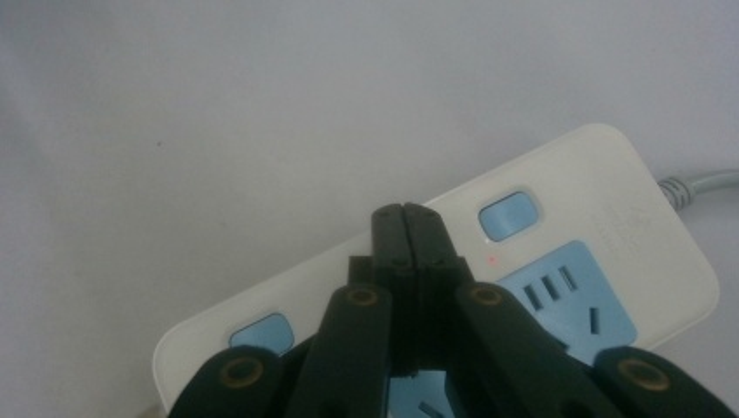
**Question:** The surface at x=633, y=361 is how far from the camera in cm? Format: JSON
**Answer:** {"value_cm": 6}

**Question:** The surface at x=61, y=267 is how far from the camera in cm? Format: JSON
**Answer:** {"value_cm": 14}

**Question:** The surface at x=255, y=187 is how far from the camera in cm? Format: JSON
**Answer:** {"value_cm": 15}

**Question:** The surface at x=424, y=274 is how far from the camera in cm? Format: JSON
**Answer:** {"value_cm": 8}

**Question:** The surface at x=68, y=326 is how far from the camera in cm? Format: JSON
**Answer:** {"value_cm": 14}

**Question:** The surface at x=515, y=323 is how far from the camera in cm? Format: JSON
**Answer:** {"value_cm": 6}

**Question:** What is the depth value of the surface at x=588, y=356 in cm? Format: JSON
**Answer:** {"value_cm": 11}

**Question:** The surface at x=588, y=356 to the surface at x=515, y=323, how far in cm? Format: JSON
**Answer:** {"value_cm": 7}

